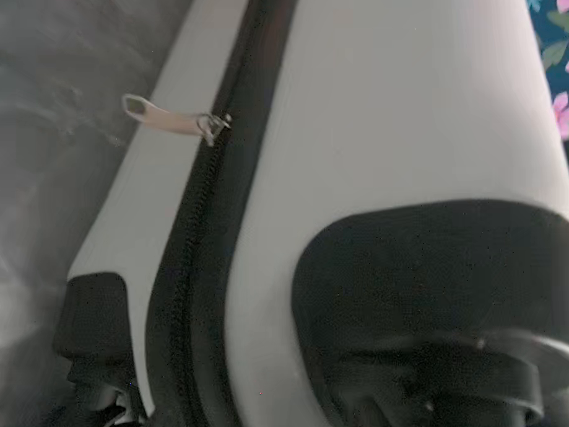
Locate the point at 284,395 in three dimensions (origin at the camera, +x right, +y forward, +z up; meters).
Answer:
(0.000, 0.119, -0.047)

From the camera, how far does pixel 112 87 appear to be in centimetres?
25.4

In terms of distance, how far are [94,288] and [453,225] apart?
0.15 metres

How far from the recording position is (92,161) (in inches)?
9.25

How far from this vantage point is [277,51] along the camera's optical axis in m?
0.17

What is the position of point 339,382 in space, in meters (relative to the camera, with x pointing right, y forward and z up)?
(0.014, 0.108, -0.040)

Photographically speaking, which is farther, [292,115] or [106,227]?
[106,227]

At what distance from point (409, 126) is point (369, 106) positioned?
14 millimetres

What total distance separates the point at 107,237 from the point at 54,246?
0.132 ft

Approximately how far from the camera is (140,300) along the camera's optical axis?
158 mm

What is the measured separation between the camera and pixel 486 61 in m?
0.13

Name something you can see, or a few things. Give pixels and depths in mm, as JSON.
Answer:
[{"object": "luggage", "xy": [407, 35], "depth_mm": 138}]

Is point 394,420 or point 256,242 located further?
point 256,242

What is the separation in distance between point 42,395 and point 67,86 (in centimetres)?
14.9

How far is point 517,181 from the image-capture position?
0.367 ft

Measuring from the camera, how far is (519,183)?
0.11 meters

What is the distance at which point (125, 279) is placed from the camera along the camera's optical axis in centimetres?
16.9

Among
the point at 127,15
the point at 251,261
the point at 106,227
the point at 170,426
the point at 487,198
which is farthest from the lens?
the point at 127,15
